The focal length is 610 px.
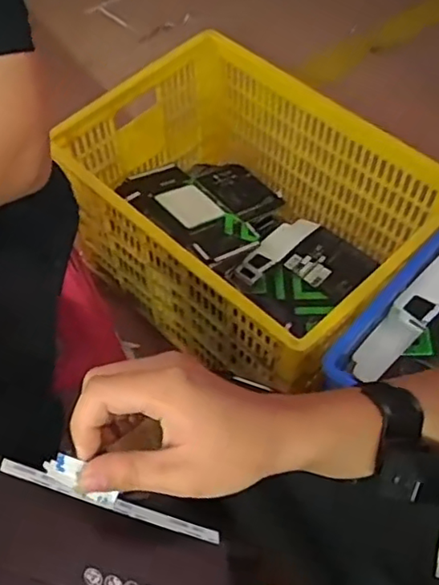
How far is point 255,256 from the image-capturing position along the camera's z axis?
1.48 meters

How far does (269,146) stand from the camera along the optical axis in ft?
4.98

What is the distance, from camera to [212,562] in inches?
14.23

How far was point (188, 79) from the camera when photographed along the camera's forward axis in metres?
1.42

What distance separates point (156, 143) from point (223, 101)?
8.53 inches

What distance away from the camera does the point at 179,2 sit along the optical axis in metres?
2.34

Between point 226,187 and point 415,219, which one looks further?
point 226,187

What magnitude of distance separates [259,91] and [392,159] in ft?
1.14

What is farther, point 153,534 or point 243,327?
point 243,327

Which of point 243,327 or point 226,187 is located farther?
point 226,187

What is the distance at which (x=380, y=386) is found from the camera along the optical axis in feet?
1.44

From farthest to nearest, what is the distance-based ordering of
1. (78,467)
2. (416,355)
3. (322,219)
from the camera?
1. (322,219)
2. (416,355)
3. (78,467)

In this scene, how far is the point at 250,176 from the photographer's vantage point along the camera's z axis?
1.64 metres

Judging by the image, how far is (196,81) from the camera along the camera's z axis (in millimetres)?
1435

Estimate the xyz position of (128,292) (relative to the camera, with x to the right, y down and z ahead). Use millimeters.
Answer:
(-216, -1, 1445)

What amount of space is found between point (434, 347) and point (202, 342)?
0.48m

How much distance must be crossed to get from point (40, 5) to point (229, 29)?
799 millimetres

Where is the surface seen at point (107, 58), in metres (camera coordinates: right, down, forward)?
(-0.409, -0.851, 2.257)

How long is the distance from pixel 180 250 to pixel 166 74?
51.5 cm

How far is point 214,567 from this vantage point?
14.15 inches

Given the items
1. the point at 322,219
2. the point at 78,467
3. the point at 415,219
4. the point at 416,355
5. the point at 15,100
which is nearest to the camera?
the point at 78,467

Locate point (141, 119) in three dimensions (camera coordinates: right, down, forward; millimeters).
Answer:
(-192, -427, 1525)

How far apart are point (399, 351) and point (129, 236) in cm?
55.5
